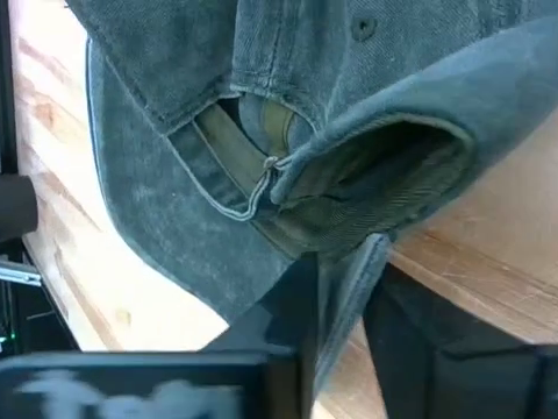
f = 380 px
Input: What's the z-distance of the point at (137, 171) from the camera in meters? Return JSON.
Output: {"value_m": 0.196}
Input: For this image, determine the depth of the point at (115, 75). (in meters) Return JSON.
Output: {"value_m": 0.168}
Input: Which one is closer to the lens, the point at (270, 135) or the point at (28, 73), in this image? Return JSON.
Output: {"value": "point at (270, 135)"}
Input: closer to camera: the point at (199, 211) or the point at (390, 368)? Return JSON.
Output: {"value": "point at (390, 368)"}
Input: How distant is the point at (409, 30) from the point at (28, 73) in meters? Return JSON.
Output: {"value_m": 0.517}
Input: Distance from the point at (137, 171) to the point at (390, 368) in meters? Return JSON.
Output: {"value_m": 0.158}
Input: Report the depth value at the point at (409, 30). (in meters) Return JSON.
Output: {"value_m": 0.115}
